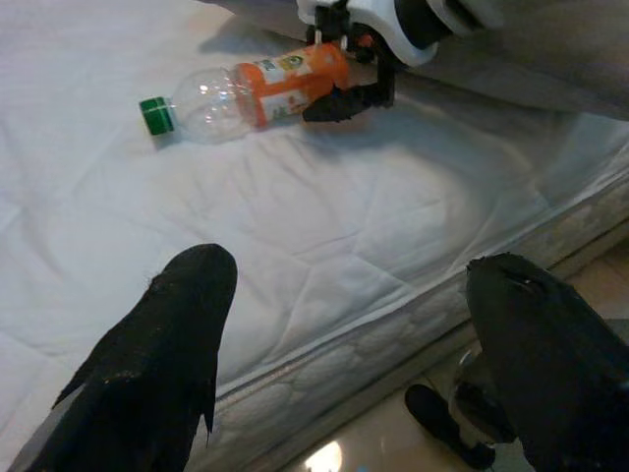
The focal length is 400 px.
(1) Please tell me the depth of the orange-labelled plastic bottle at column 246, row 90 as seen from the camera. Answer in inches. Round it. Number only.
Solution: 13
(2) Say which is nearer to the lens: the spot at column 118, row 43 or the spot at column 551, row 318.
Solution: spot at column 551, row 318
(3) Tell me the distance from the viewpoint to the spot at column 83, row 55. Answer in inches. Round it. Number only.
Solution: 17
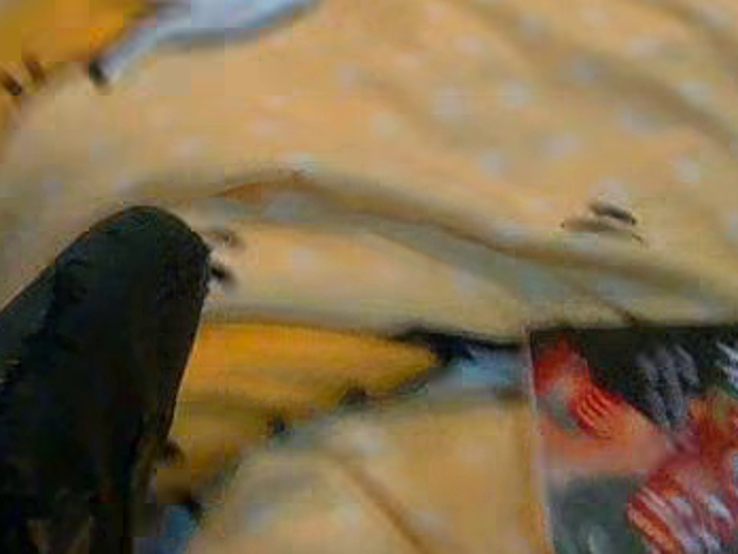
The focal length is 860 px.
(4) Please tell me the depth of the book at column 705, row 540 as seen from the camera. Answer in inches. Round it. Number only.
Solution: 9
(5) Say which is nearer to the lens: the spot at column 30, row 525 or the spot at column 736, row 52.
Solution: spot at column 30, row 525
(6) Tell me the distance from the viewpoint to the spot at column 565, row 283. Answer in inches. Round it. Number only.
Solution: 10
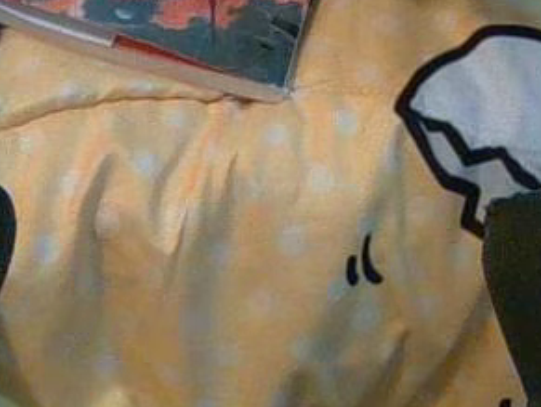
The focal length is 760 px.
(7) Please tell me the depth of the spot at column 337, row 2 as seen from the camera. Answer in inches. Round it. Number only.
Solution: 13
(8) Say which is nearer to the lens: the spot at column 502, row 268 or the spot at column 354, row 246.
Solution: spot at column 502, row 268
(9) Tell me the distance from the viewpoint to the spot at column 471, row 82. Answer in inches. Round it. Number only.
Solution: 12
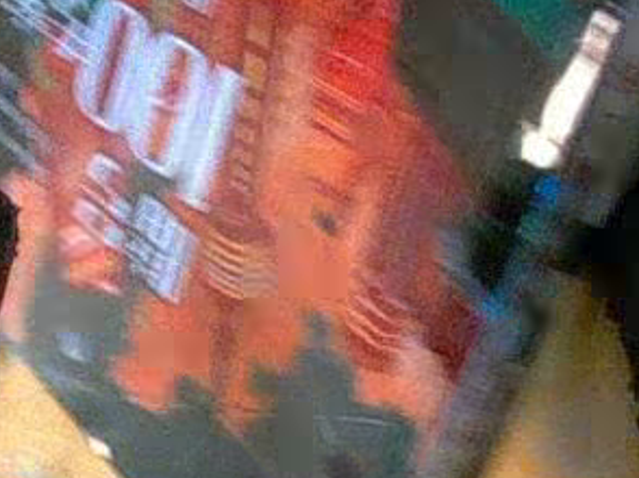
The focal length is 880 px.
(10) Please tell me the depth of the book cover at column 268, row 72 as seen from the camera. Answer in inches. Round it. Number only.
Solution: 5
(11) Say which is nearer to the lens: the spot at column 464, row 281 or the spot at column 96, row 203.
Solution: spot at column 464, row 281
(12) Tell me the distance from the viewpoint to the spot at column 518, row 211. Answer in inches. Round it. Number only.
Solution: 4
